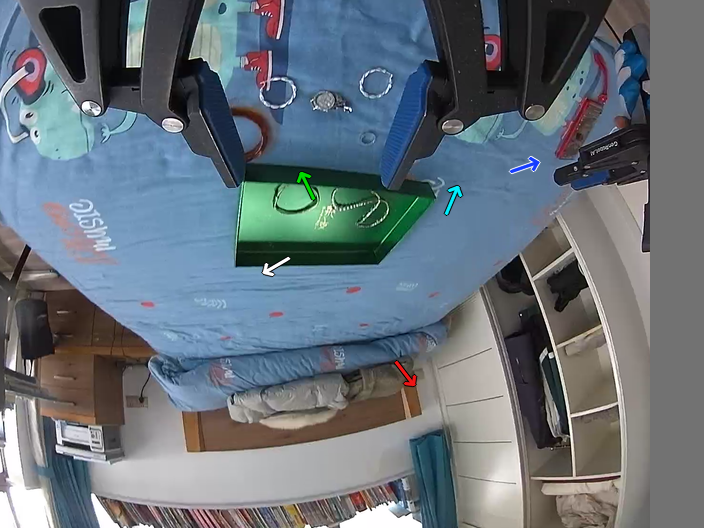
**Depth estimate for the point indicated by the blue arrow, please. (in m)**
0.443 m.

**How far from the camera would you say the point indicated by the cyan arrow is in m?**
0.471 m.

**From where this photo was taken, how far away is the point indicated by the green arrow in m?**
0.366 m.

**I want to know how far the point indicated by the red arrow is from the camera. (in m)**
1.859 m.

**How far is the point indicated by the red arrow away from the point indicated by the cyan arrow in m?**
1.741 m.

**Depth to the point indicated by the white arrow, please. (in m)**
0.629 m.

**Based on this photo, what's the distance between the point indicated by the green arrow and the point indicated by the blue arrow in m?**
0.467 m.

